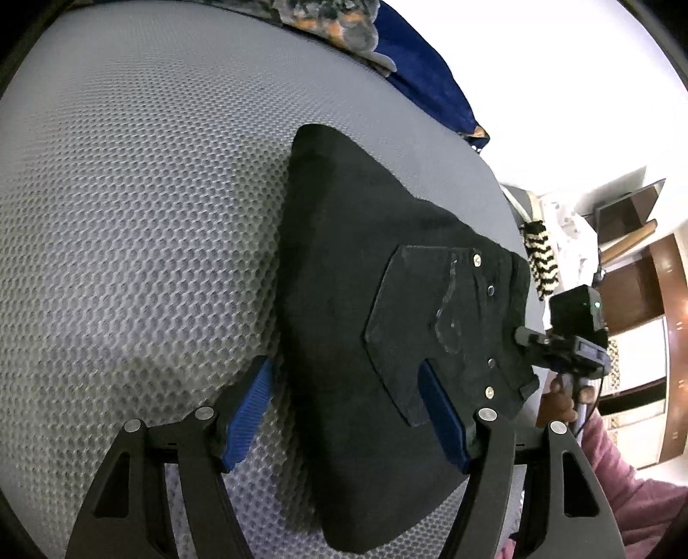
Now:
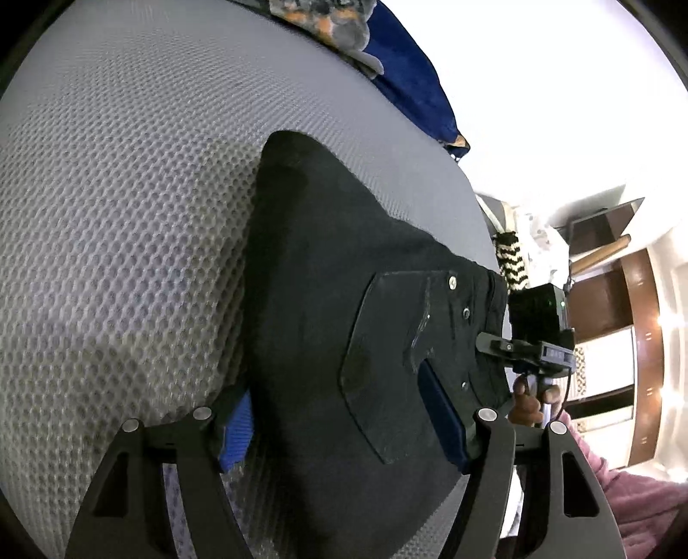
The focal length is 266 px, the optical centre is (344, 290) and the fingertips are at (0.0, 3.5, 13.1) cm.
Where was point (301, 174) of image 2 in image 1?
[326, 159]
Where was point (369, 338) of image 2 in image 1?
[393, 305]
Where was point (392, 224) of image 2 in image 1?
[415, 202]
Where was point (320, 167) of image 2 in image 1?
[343, 151]
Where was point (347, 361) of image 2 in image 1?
[371, 327]
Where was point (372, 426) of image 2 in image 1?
[398, 389]
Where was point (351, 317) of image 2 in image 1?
[375, 285]
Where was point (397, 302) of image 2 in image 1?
[421, 274]
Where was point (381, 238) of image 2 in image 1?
[404, 214]
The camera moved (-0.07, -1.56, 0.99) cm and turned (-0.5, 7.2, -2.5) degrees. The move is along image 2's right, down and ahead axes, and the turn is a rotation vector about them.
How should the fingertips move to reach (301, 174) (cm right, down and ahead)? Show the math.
In image 1: (326, 159)
Lens distortion: too large to triangulate
Depth: about 11.5 cm
Right of the camera: about -2.0 cm
Down from the camera: about -5.4 cm
Offset = (right, down, depth) - fingertips = (-2.0, -5.4, 11.5) - (0.0, 3.5, 13.1) = (-2.0, -8.9, -1.6) cm
Between the fingers? no
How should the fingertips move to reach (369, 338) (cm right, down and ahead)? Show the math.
In image 1: (393, 305)
Lens distortion: small
Without the rotation = (393, 305) rotated by (0.5, -7.2, 2.5) degrees = (358, 304)
Shift in y = 304 - 338 = -34 px
Pixels from centre = 304 - 290 = 14 px
Depth = (focal length * move down - pixels from centre * move ahead) / shift = (266 * (-1.56) - 14 * 0.99) / (-34) = (-414.96 - 13.86) / (-34) = -428.82 / (-34) = 12.6 cm
Right of the camera = (x - centre x) * depth / focal length = (369 - 344) * 12.6 / 266 = 1.2 cm
Down from the camera = (y - centre y) * depth / focal length = (338 - 290) * 12.6 / 266 = 2.3 cm
Offset = (right, down, depth) - fingertips = (1.2, 2.3, 12.6) - (0.0, 3.5, 13.1) = (1.2, -1.2, -0.5) cm
Between the fingers? maybe
